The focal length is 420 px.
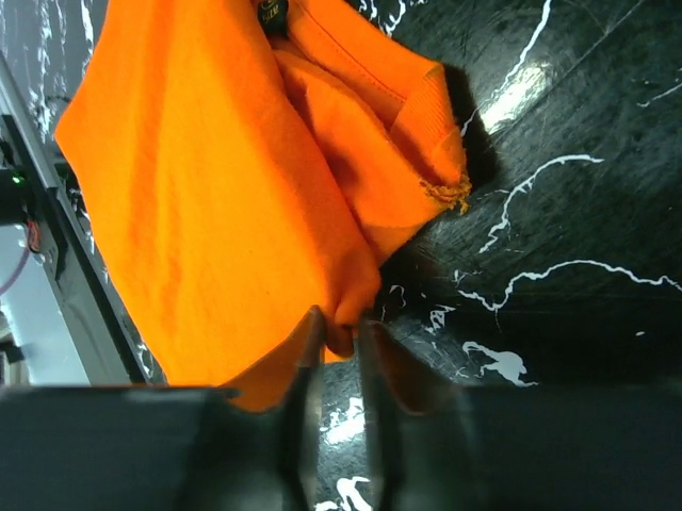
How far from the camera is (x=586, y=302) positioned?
0.11 meters

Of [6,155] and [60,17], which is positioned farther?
[6,155]

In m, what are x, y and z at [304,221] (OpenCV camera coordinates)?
(-0.014, -0.013, 0.142)

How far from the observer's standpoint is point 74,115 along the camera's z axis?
0.26 meters

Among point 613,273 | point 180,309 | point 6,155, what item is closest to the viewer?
point 613,273

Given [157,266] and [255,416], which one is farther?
[157,266]

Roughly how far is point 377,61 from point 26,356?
87.1cm

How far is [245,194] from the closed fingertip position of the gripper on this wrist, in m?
0.06

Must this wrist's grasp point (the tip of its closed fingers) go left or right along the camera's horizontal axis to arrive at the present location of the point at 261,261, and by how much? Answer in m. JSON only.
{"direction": "left", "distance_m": 0.032}

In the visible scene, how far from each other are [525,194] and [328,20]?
88 millimetres

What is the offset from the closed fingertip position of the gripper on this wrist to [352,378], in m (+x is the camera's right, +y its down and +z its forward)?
(0.005, 0.031, 0.028)

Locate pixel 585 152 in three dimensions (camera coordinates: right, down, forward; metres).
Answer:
(0.060, -0.027, 0.103)

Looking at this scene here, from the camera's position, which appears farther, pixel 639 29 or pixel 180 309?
pixel 180 309

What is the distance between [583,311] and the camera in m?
0.11

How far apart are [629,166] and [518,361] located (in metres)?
0.06

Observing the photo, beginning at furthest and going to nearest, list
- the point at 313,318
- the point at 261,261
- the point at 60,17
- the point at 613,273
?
the point at 60,17, the point at 261,261, the point at 313,318, the point at 613,273

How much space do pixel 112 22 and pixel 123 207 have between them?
0.308ft

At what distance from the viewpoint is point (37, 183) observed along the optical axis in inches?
17.55

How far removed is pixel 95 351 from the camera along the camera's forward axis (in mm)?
424

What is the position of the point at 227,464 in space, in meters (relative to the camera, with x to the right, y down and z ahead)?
(-0.011, 0.019, 0.038)

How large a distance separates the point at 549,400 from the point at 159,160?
218mm

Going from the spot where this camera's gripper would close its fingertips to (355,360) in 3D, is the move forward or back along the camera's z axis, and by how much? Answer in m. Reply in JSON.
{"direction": "forward", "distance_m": 0.024}

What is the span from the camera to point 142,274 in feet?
0.80

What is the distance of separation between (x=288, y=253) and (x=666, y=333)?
0.11m

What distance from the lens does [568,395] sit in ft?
0.11

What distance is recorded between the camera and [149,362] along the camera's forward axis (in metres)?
0.34

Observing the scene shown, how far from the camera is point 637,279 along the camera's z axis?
101 mm
